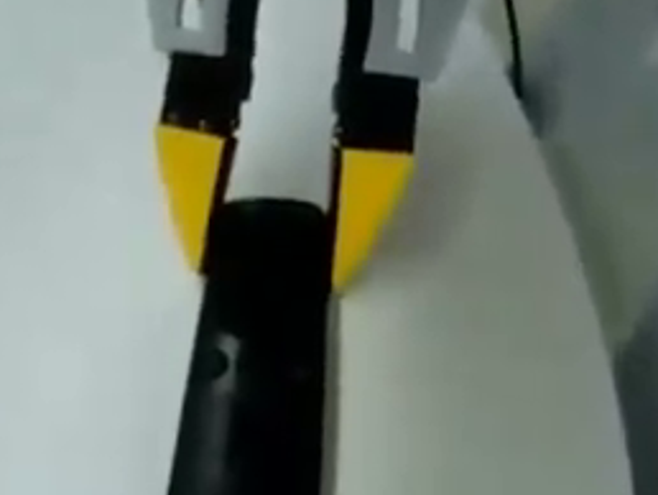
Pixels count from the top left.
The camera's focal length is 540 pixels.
Input: Estimate the distance from the camera to the black remote located at (241, 440). Report lengths in cm. Round it. Reply in plain English.
Output: The depth of the black remote located at (241, 440) is 12 cm.
Input: What's the range from the camera to the point at (39, 458)? Report lengths in cm. Round it. Reply in plain English.
Output: The image puts the point at (39, 458) at a depth of 13 cm.
Input: Which is closer: the point at (187, 236), the point at (455, 59)? Reply in plain English.
Output: When the point at (187, 236) and the point at (455, 59) are compared by distance to the camera, the closer is the point at (187, 236).
Input: The point at (383, 225) and the point at (105, 350): which is further from the camera? Reply in plain English.
Output: Of the point at (383, 225) and the point at (105, 350), the one with the larger depth is the point at (383, 225).
Input: what depth is the point at (314, 182) at
Report lengths in cm. Round it. Reply in plain English.
Output: Measured from the camera, the point at (314, 182) is 22 cm away.
Input: What's the camera depth reading for the point at (496, 187)? Report lengths in cm. Round it. Reply in plain English.
Output: The z-distance from the camera to the point at (496, 187) is 23 cm.
